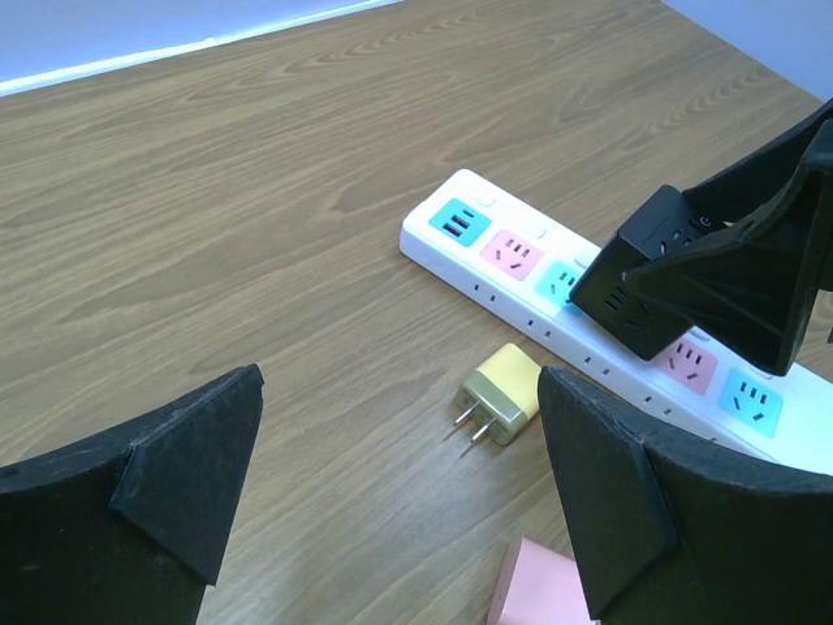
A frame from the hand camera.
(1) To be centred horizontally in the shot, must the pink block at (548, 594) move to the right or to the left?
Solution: Left
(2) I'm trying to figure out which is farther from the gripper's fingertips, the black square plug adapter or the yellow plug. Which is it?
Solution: The black square plug adapter
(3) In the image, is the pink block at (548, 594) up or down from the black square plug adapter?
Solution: Down
